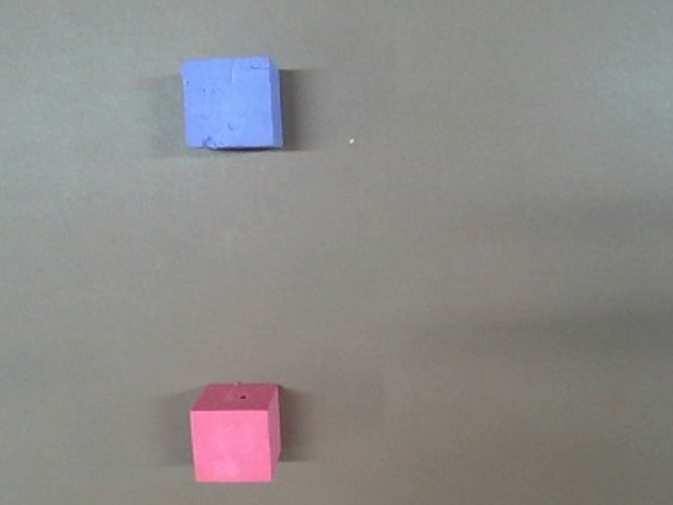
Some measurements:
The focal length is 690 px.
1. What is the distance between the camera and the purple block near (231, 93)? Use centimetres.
46.9 cm.
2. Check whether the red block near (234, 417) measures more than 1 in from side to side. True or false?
True.
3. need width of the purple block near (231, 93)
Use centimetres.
6.6 cm.
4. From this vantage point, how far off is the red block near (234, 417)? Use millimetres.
518 mm.
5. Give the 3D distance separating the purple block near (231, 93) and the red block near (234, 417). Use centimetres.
23.5 cm.
